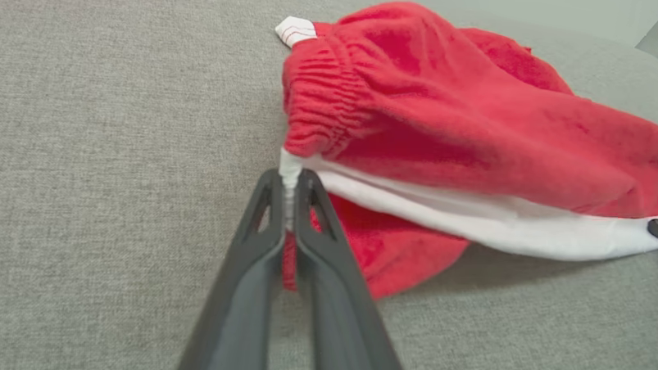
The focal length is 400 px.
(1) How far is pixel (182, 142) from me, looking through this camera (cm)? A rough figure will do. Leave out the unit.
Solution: 18
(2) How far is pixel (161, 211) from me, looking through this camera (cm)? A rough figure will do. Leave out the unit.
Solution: 16
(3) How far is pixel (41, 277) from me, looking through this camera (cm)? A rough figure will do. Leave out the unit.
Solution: 13
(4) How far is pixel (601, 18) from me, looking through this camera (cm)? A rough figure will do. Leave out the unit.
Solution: 94
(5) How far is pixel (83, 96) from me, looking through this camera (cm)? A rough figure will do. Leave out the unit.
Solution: 18
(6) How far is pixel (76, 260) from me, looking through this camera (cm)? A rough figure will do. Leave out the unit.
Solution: 14
